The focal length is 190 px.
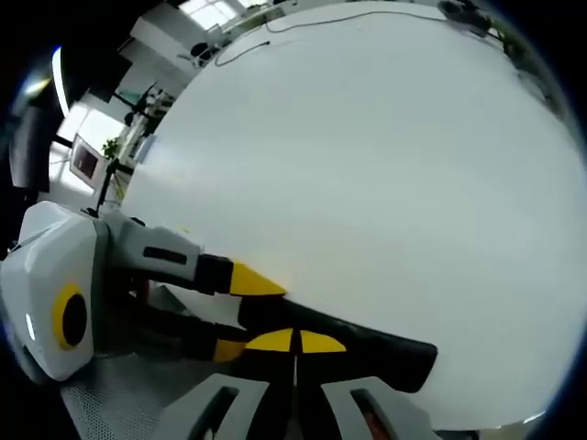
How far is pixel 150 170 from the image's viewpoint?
38.6 cm

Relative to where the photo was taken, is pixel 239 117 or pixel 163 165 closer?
pixel 239 117

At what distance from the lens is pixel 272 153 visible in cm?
18.9

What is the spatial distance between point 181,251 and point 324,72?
274mm

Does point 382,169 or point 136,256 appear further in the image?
point 382,169

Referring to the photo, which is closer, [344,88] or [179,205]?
[344,88]

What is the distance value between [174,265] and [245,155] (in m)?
0.160

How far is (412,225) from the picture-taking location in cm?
11.7

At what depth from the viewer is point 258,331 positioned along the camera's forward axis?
13.8cm

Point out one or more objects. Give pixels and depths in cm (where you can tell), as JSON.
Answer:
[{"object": "thin cable", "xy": [277, 31]}, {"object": "remote", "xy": [376, 350], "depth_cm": 9.8}, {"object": "table", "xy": [367, 165], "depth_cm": 14.1}]

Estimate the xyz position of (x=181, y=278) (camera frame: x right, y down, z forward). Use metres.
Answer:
(-0.065, 0.023, 0.097)

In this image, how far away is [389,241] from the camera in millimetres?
123

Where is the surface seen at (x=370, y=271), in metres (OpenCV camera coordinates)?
(0.052, 0.023, 0.124)

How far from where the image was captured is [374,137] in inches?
5.63

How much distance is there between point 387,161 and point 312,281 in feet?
0.368

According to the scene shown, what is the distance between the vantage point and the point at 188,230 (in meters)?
0.226

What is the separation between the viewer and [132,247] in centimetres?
8.1

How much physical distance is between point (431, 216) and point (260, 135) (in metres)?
0.198
